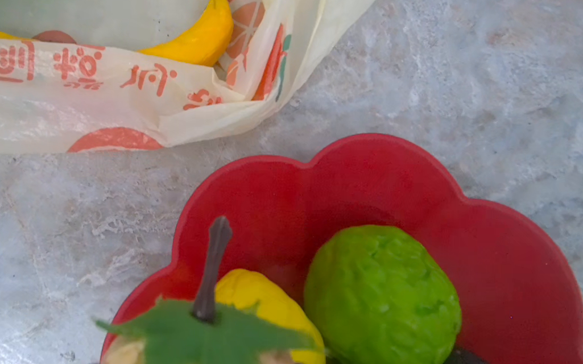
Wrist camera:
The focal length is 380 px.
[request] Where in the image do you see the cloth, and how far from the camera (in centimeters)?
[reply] not in this picture
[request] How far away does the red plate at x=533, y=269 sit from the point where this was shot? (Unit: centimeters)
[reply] about 24.4 cm
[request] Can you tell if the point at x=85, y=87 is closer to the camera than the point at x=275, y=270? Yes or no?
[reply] yes
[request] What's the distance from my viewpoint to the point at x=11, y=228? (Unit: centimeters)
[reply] about 21.0 cm
